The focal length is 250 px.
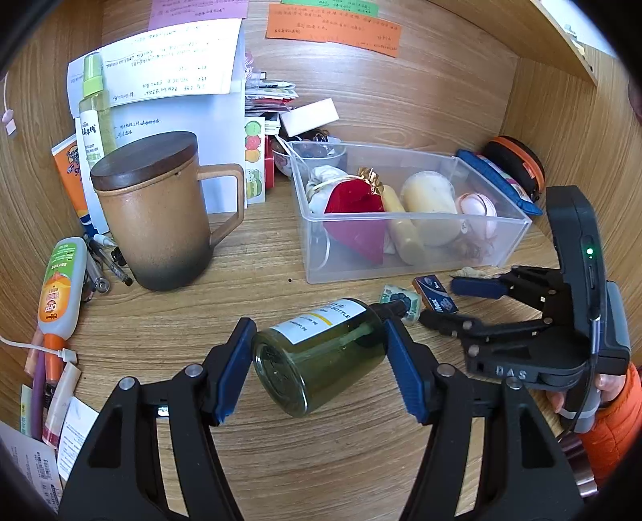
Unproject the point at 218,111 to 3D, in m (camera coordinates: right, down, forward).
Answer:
(-0.101, -0.146, 0.197)

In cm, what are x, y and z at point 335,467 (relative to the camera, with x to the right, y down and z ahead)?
(0.9, 12.3, 10.8)

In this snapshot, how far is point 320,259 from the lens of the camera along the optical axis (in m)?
0.189

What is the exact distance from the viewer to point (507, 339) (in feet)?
0.403

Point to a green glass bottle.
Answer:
[321, 356]

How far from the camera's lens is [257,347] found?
0.098m

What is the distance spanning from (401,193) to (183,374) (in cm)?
27.4

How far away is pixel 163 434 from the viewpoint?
0.103 metres

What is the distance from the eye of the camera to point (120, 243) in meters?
0.140

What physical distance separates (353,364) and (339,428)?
0.069 m

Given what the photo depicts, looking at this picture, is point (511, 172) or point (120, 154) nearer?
point (120, 154)

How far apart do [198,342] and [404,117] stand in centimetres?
44.8

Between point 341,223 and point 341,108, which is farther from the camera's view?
point 341,108

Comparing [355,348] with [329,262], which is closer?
[355,348]

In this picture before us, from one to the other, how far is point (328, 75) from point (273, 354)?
37.7cm

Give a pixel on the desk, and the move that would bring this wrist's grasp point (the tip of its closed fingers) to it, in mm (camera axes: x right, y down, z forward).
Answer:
(261,288), offset (-50, -11, 71)

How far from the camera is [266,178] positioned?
0.934 ft

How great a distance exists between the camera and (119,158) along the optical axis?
120 millimetres

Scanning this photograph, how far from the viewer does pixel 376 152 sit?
288 mm
